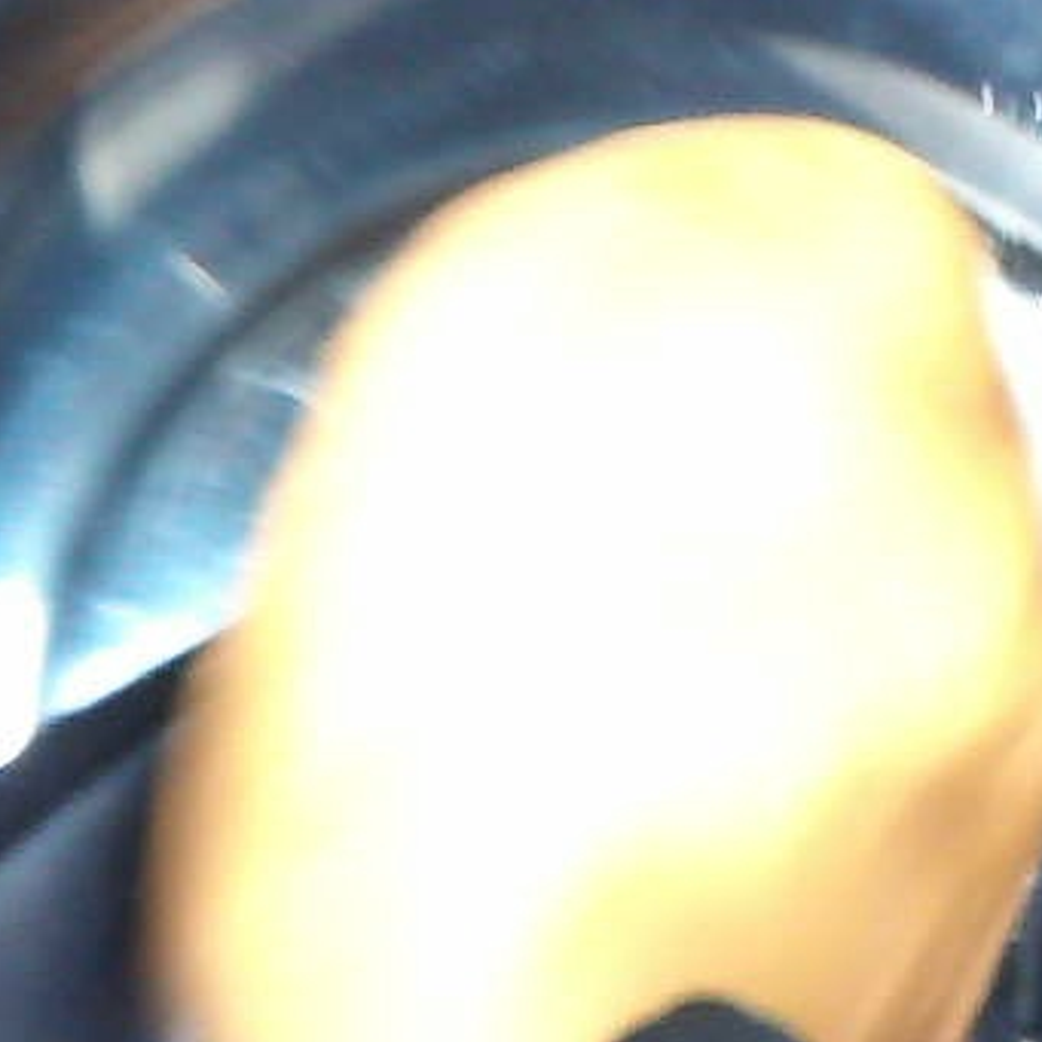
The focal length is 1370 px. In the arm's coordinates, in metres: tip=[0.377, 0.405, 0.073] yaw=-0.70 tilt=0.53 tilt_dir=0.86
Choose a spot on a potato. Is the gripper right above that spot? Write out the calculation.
Potato: at (615, 631)
Going straight down, the gripper lands at: (683, 646)
Offset right in the picture ≈ -0.004 m
Offset up in the picture ≈ 0.002 m
Picture right, in the arm's axes = (cos(yaw), sin(yaw)) = (cos(-0.70), sin(-0.70)) = (0.765, -0.644)
Picture up, in the arm's axes = (-sin(yaw), cos(yaw)) = (0.644, 0.765)
Move = offset right × picture right + offset up × picture up = -0.004 × (0.765, -0.644) + 0.002 × (0.644, 0.765) = (-0.002, 0.004) m
New position = tip + move = (0.377, 0.405) + (-0.002, 0.004) = (0.375, 0.409) m
Length of the move = √((-0.002)² + 0.004²) = 0.004 m
Lined up (within 0.02 m)? 0.004 < 0.02, so yes
